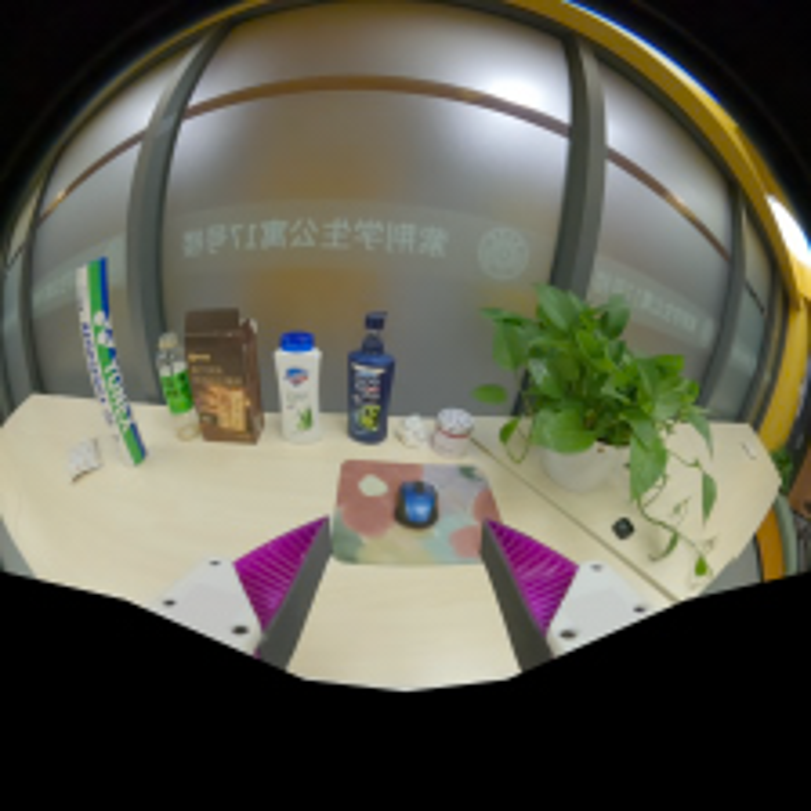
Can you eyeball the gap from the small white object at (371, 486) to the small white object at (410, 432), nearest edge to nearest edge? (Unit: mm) approx. 108 millimeters
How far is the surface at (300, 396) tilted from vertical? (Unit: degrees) approx. 2 degrees
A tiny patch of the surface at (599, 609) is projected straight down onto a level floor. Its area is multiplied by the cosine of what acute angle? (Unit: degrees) approx. 30 degrees
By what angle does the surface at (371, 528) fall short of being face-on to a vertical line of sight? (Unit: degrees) approx. 0 degrees
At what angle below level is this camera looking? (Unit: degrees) approx. 31 degrees
